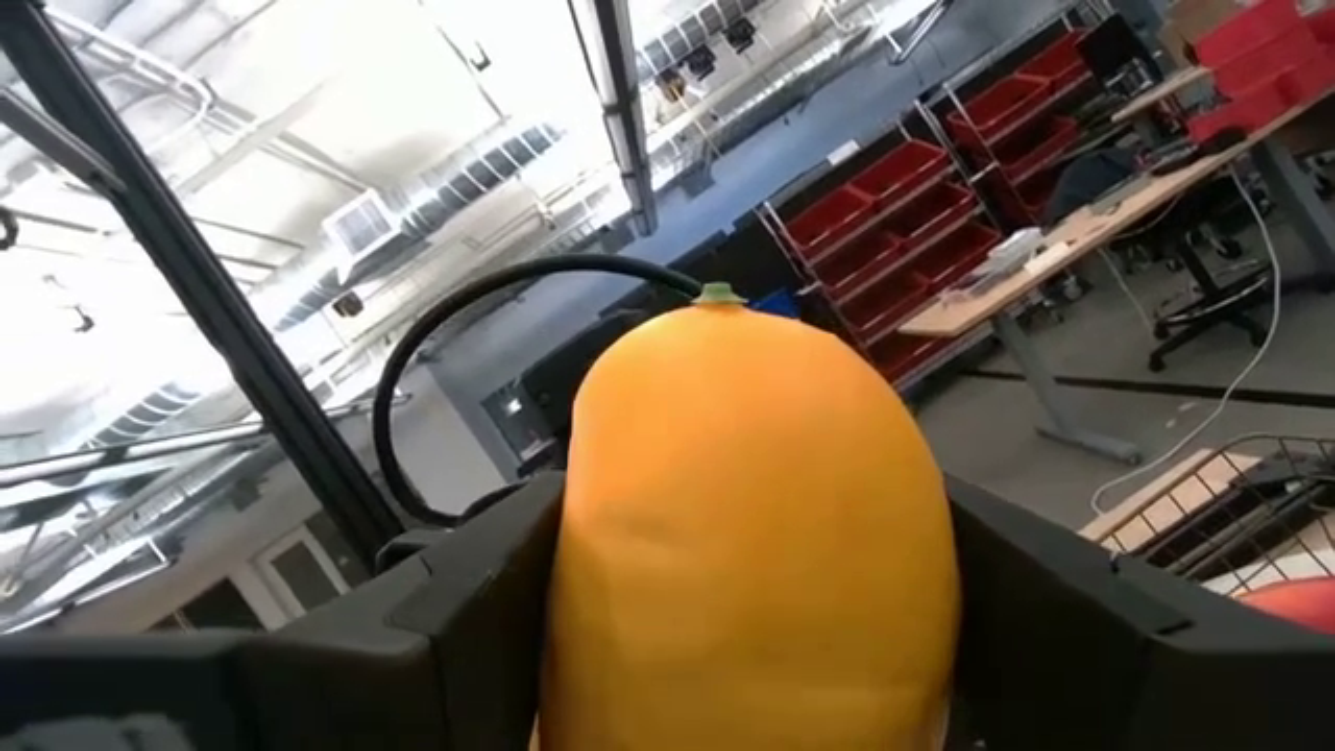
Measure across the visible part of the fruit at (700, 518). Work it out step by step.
True size ~ 4.9 cm
Endpoints: (564, 518), (948, 518)
Size in the image = 948 - 564 = 384 px
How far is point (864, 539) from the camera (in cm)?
7.8
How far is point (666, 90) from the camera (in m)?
4.516
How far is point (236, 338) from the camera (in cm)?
56.5
